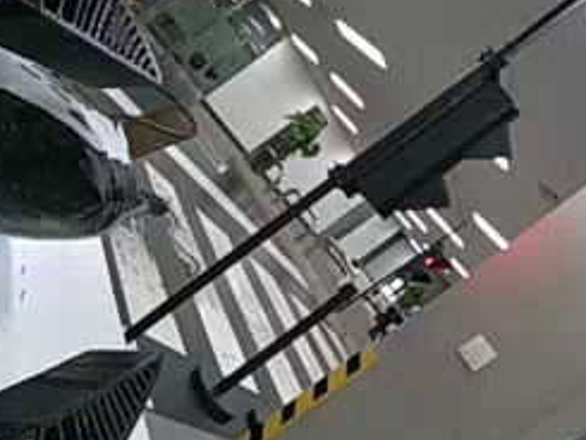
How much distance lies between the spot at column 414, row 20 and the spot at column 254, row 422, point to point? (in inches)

Roughly 154.8 inches in a straight line.

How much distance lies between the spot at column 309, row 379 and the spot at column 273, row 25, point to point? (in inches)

Roughly 235.3 inches in a straight line.

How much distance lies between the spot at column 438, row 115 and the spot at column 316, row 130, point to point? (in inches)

Roughly 262.6 inches in a straight line.

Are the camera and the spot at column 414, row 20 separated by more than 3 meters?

yep

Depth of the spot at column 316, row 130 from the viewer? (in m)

Somewhere near 8.628 meters.

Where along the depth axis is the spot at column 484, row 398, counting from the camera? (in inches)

About 81.2 inches from the camera.

